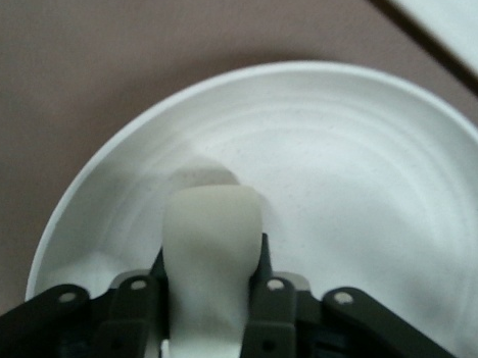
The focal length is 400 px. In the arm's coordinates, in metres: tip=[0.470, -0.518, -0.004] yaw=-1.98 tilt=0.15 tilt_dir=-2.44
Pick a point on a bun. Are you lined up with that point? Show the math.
Bun: at (212, 240)
Where the gripper would land: (216, 271)
Offset right in the picture ≈ -0.002 m
Offset up in the picture ≈ 0.029 m
Picture right, in the arm's axes = (cos(yaw), sin(yaw)) = (cos(-1.98), sin(-1.98)) = (-0.398, -0.917)
Picture up, in the arm's axes = (-sin(yaw), cos(yaw)) = (0.917, -0.398)
Move = offset right * picture right + offset up * picture up = -0.002 * (-0.398, -0.917) + 0.029 * (0.917, -0.398) = (0.027, -0.010) m
Target = tip + move = (0.470, -0.518) + (0.027, -0.010) = (0.497, -0.528) m
Length of the move = sqrt(0.027^2 + (-0.010)^2) = 0.029 m
Lined up (within 0.02 m)? 0.029 >= 0.02, so no
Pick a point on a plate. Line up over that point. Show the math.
Plate: at (371, 169)
Where the gripper would land: (216, 271)
Offset right in the picture ≈ 0.065 m
Offset up in the picture ≈ 0.040 m
Picture right, in the arm's axes = (cos(yaw), sin(yaw)) = (cos(-1.98), sin(-1.98)) = (-0.398, -0.917)
Picture up, in the arm's axes = (-sin(yaw), cos(yaw)) = (0.917, -0.398)
Move = offset right * picture right + offset up * picture up = 0.065 * (-0.398, -0.917) + 0.040 * (0.917, -0.398) = (0.011, -0.076) m
Target = tip + move = (0.470, -0.518) + (0.011, -0.076) = (0.481, -0.594) m
Length of the move = sqrt(0.011^2 + (-0.076)^2) = 0.077 m
Already lined up (within 0.02 m)? 0.077 >= 0.02, so no
